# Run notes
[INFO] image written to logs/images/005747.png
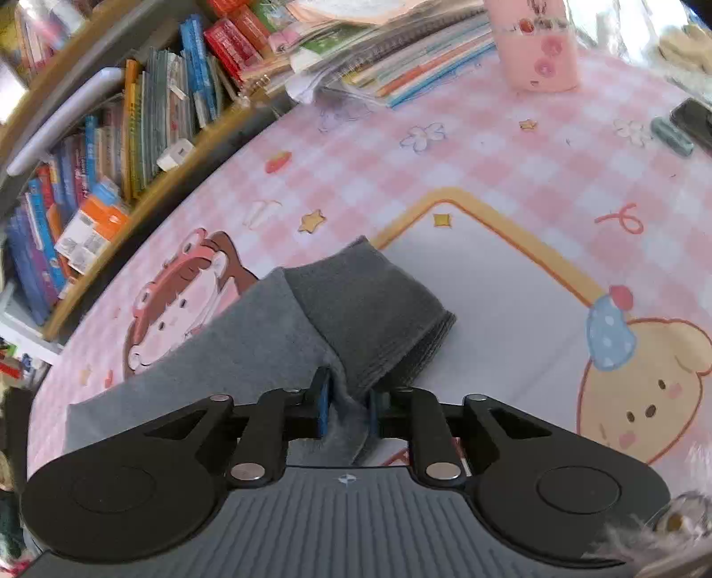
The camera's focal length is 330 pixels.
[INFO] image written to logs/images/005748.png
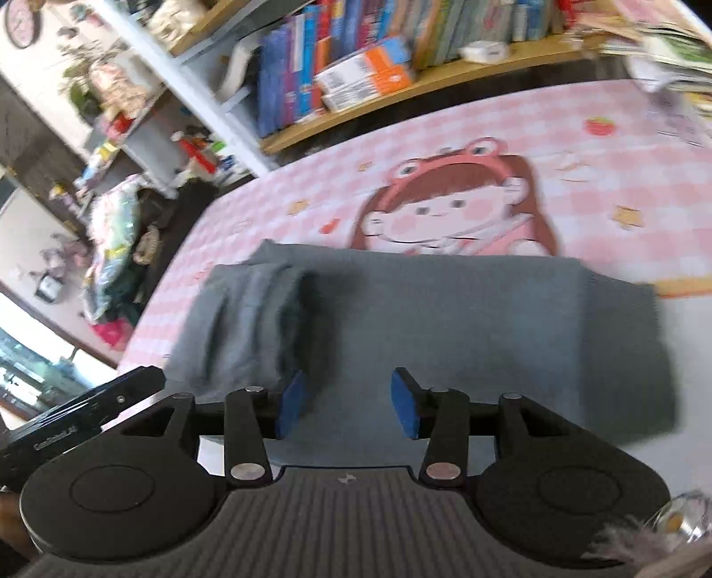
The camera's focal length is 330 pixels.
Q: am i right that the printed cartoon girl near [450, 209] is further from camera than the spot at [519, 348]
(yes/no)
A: Yes
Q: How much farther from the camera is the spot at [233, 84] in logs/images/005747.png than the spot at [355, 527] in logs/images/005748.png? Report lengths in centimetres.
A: 41.7 cm
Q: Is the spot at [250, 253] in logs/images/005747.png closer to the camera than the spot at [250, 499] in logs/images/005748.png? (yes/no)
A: No
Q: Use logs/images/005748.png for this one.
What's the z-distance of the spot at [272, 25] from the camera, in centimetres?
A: Approx. 48.5 cm
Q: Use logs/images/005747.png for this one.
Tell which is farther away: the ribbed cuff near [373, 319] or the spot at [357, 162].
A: The spot at [357, 162]
